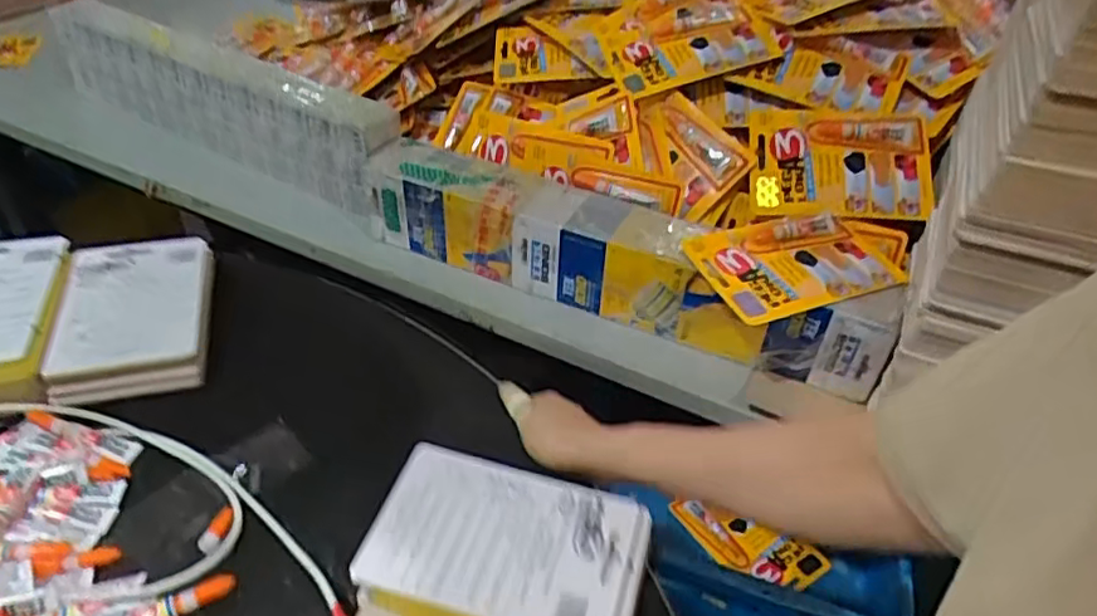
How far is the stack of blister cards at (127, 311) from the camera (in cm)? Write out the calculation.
Endpoints: (51, 332), (208, 331)
Physical span ≈ 13.7 cm
Span in pixels = sqrt((208 - 51)^2 + (332 - 331)^2) = 157 px
Focal length ≈ 740 px
Depth = focal length * physical span / span in pixels = 740 * 13.7 / 157 = 64.6 cm
